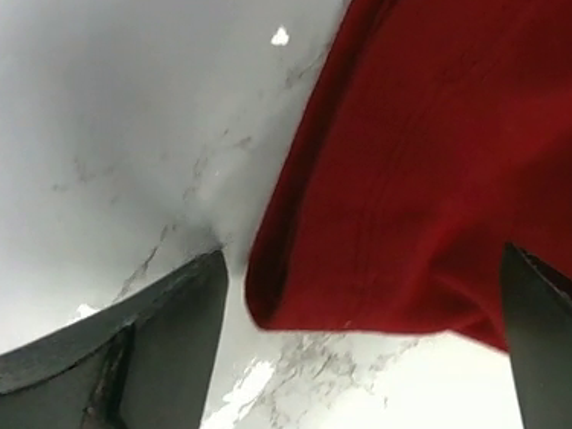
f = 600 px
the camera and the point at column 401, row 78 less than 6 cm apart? No
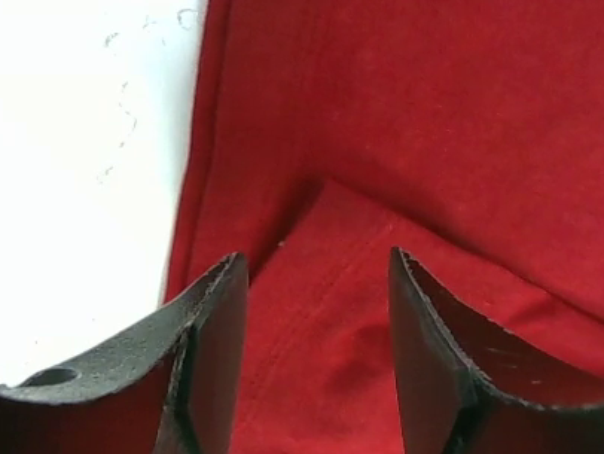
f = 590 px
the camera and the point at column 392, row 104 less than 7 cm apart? No
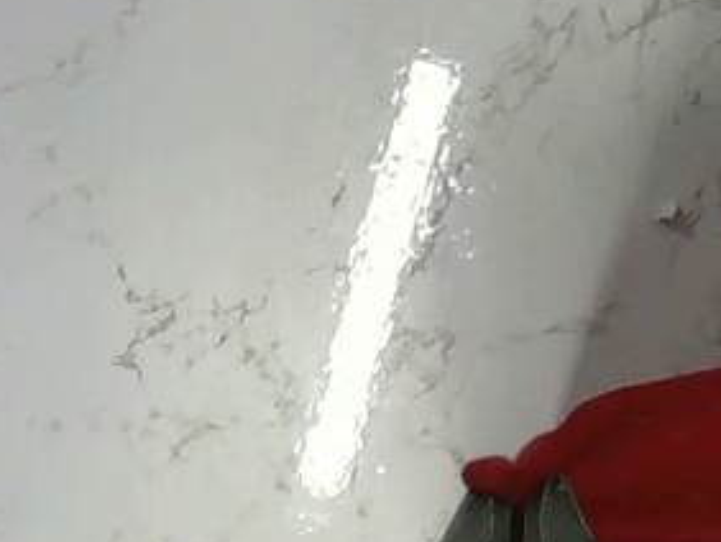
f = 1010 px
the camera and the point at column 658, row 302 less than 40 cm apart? Yes
